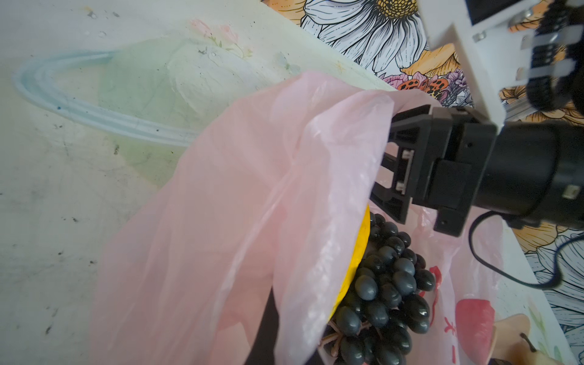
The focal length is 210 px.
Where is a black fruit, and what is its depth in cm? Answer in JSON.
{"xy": [347, 321], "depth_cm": 15.9}
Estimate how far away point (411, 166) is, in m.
0.127
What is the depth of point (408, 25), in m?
0.431
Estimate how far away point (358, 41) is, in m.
0.455
